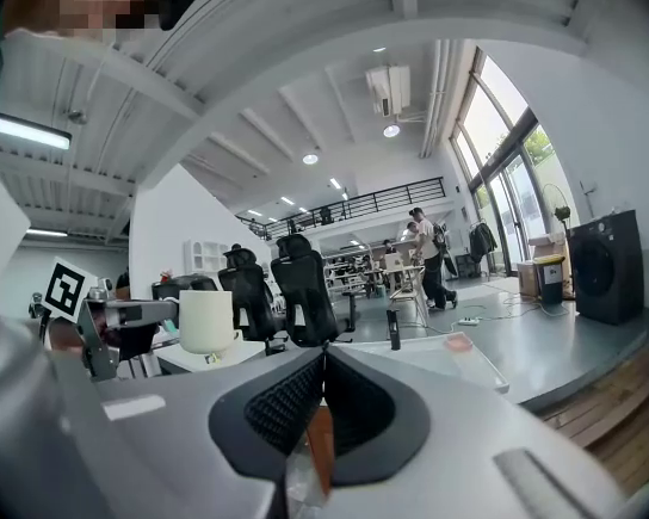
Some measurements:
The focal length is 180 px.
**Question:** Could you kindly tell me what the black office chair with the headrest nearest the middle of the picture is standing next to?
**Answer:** It is next to another black office chair.

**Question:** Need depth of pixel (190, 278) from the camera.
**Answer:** About 1.89 meters

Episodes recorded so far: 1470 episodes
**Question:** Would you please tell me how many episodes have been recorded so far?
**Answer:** So far, 1470 episodes have been recorded.

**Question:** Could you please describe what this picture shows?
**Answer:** A wide-angle view from a gripper shows a bright, high-ceilinged workspace with black office chairs, people in the background, tall windows and a dark front-loading machine on the right.

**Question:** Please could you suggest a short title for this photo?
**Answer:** Gripper's view of a bright workshop

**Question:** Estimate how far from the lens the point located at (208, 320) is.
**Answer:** About 0.23 meters

